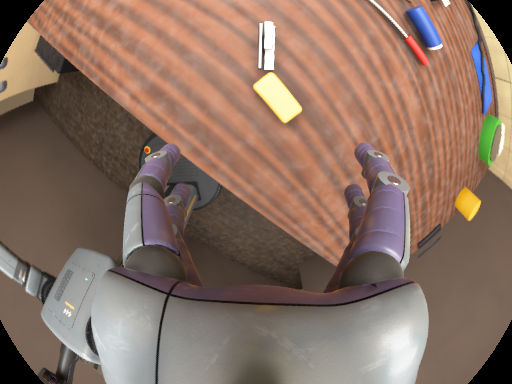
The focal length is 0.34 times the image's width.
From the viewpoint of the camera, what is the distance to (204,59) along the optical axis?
262 mm

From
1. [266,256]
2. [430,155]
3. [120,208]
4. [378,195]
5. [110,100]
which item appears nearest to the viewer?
[378,195]

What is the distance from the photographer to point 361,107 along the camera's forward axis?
309 millimetres

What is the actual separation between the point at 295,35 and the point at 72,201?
176.5 cm

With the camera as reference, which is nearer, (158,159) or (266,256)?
(158,159)

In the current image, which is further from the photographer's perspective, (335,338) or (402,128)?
(402,128)

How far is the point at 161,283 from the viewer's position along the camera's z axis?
34 millimetres

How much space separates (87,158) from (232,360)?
209.1 cm

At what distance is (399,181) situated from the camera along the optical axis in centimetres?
7.1

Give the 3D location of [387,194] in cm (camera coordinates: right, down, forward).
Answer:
(6.0, 0.1, 6.2)

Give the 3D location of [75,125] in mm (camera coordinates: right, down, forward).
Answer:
(-1788, -659, 932)

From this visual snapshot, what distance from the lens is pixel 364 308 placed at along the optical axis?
2.6 centimetres

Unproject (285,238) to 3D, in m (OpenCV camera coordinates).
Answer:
(0.298, 0.469, 1.680)

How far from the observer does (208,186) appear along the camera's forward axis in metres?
1.03

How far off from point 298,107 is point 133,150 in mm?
1392

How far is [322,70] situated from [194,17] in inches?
11.37

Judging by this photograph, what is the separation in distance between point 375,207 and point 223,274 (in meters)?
1.87

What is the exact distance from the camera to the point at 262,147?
14.61 inches

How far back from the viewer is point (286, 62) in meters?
0.27

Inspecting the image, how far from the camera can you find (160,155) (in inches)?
4.52

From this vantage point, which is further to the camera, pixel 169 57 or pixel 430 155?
pixel 430 155

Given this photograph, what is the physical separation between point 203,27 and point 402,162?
24.14 inches

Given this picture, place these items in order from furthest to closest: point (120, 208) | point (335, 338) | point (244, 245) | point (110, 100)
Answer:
1. point (244, 245)
2. point (120, 208)
3. point (110, 100)
4. point (335, 338)
